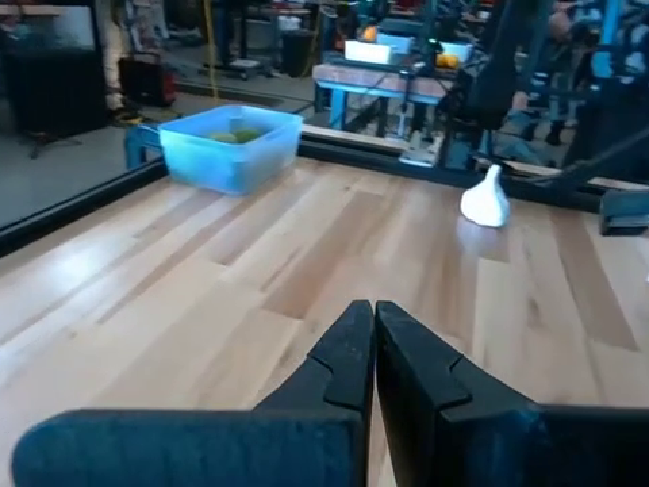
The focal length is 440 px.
- what's the gap in depth from the spot at pixel (380, 276) to the spot at pixel (34, 158)
- The camera's distance to the spot at pixel (34, 158) is greater than its distance to the spot at pixel (380, 276) by 2.47 m.
- the depth at the spot at pixel (468, 383)?
- From the viewpoint of this photo, the spot at pixel (468, 383) is 0.06 m away.
- For this image, determine the depth of the spot at pixel (12, 126).
- From the viewpoint of this photo, the spot at pixel (12, 126) is 3.37 m away.
